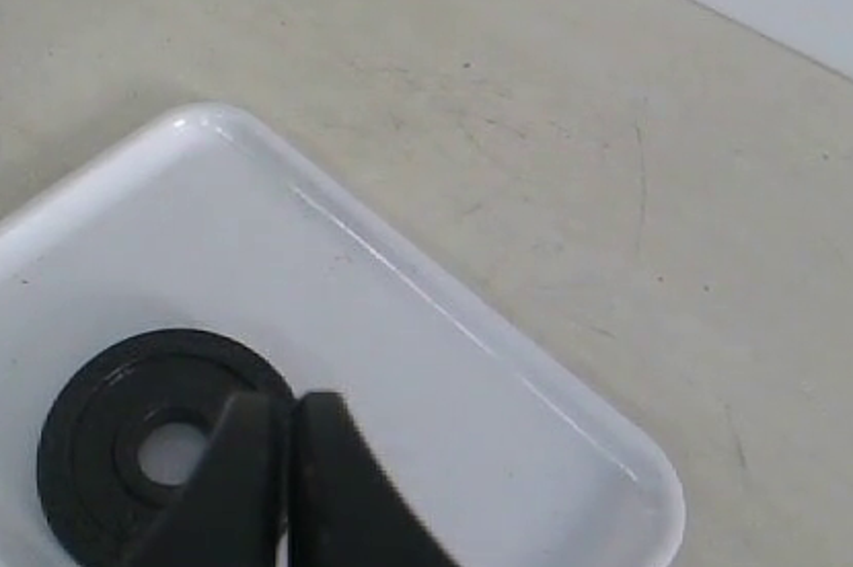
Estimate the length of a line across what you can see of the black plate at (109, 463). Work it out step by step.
True size ≈ 8.7 cm
Opposite edges: (48, 519), (226, 339)
Apparent size = √((226 - 48)² + (519 - 339)²) = 253 px
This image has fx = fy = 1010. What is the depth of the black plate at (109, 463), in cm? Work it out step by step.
Depth = focal length × true size / apparent size = 1010 × 8.7 / 253 = 34.7 cm
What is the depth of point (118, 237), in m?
0.420
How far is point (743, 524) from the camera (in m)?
0.360
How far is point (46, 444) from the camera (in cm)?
35.0
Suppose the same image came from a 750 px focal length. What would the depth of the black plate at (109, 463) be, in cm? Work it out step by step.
Depth = focal length × true size / apparent size = 750 × 8.7 / 253 = 25.8 cm
